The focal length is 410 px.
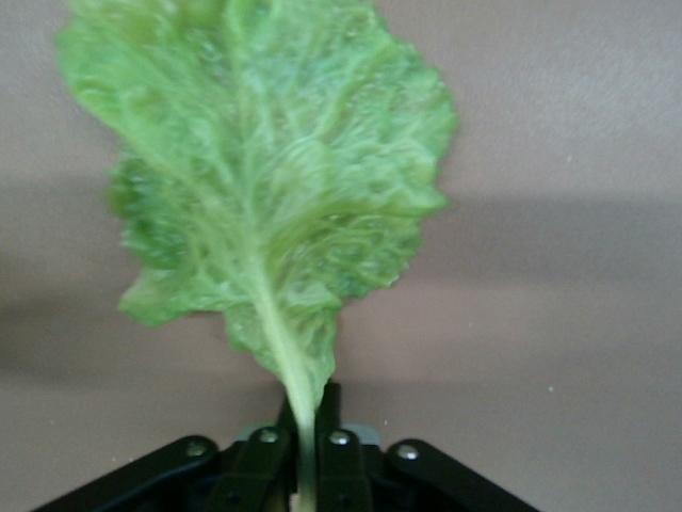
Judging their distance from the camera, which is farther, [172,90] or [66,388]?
[66,388]

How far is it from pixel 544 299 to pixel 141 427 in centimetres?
16.5

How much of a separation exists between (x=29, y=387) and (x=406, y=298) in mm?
153

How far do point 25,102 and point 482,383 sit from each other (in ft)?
0.62

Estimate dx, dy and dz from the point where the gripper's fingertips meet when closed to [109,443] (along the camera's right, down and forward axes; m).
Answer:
(-0.086, 0.017, 0.005)

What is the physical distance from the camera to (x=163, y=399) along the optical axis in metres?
0.16

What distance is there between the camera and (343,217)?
0.13 m

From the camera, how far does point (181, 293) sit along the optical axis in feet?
0.46

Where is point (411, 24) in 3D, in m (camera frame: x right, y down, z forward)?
(0.021, -0.073, 0.128)

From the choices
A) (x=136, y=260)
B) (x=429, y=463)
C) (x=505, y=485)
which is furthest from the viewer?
(x=505, y=485)

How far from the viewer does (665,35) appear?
0.13 meters

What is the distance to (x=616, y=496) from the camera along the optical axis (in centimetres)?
17.1

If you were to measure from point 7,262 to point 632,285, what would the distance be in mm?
228

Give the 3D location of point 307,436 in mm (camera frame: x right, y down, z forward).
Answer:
(-12, 58, 133)

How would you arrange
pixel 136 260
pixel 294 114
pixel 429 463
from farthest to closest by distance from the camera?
1. pixel 136 260
2. pixel 294 114
3. pixel 429 463

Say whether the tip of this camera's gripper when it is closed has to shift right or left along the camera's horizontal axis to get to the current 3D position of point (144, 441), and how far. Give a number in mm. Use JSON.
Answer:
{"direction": "left", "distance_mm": 71}

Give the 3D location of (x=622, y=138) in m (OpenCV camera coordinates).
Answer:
(0.093, -0.040, 0.136)

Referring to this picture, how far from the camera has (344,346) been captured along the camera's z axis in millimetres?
156

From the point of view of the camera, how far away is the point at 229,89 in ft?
0.40

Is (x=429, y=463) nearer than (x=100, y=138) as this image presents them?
Yes

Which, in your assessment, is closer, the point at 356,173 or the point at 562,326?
the point at 356,173

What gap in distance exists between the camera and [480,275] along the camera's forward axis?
0.15 metres

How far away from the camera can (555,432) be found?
164 mm

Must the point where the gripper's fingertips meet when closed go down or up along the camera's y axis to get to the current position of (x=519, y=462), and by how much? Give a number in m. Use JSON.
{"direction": "down", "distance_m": 0.024}

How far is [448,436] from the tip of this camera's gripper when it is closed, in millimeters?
54

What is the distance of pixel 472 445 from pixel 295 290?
0.10 meters
